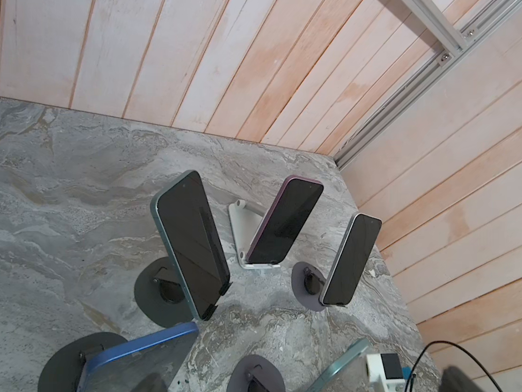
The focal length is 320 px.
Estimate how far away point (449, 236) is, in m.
0.73
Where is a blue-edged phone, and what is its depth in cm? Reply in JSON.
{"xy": [157, 353], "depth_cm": 21.1}
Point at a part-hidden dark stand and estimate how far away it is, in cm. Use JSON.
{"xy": [59, 376], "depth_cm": 29.0}
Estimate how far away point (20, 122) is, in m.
0.39
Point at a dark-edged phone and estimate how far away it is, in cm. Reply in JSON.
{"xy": [291, 207], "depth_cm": 45.3}
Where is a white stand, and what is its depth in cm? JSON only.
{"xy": [244, 217], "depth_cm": 52.7}
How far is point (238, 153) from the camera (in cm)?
61.9
